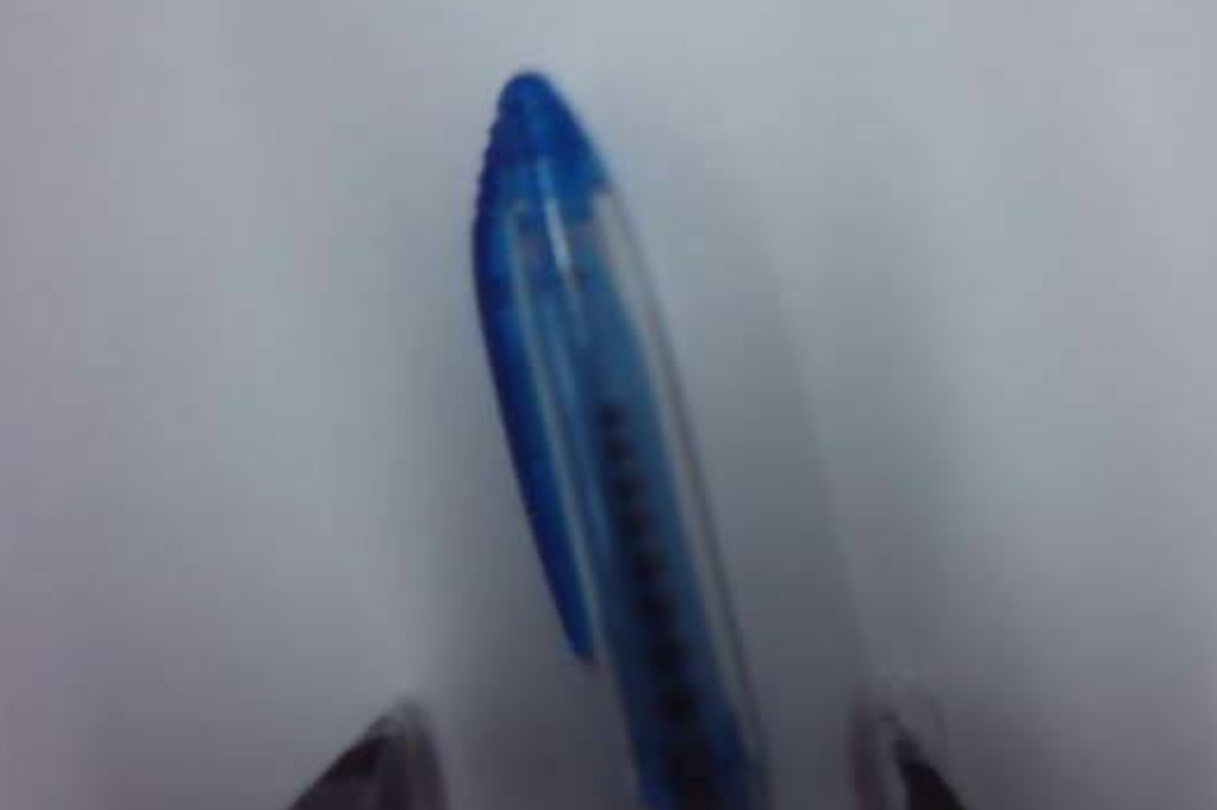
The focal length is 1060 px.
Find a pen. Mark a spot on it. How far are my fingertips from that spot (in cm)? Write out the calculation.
Where the fingertips would meet: at (619, 739), depth ≈ 9.6 cm
Pen: at (594, 421), depth ≈ 10.4 cm
Ahead = object depth - fingertip depth = 10.4 - 9.6 = 0.8 cm
Right of the fingertips ≈ -0.3 cm
Down from the fingertips ≈ -2.8 cm
Distance = sqrt(ahead^2 + right^2 + down^2) = sqrt(0.8^2 + (-0.3)^2 + (-2.8)^2) = 2.9 cm
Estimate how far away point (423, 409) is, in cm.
11.2
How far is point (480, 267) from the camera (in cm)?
10.4
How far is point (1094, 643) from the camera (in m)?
0.11
